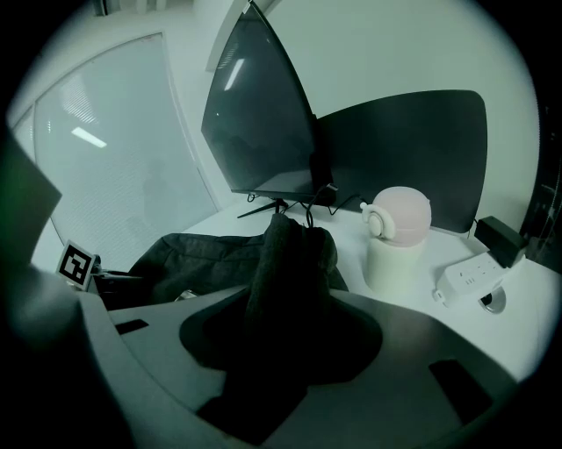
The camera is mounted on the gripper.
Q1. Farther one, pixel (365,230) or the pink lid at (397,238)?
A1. pixel (365,230)

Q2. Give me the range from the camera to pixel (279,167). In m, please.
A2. 0.242 meters

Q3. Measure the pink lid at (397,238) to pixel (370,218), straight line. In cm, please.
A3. 3.0 centimeters

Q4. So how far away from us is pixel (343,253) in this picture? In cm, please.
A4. 23.2 centimeters

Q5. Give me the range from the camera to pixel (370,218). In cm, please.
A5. 11.0 centimeters

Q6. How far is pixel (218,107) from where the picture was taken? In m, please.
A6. 0.268 meters

